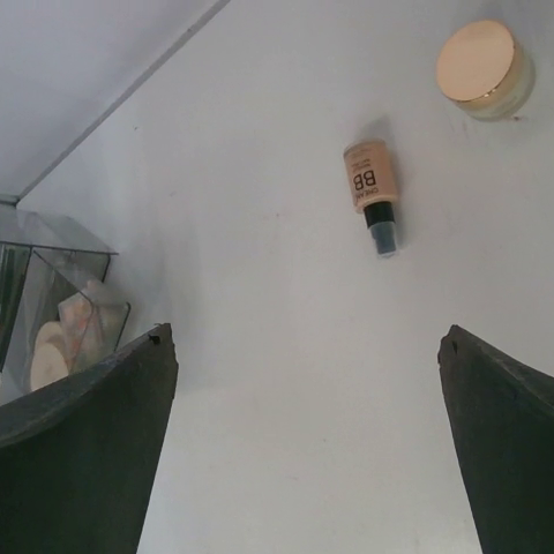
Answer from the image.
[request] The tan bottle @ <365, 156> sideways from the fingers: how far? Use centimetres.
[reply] 4.3 to the right
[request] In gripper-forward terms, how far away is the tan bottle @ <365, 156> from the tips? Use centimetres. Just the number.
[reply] 24.2
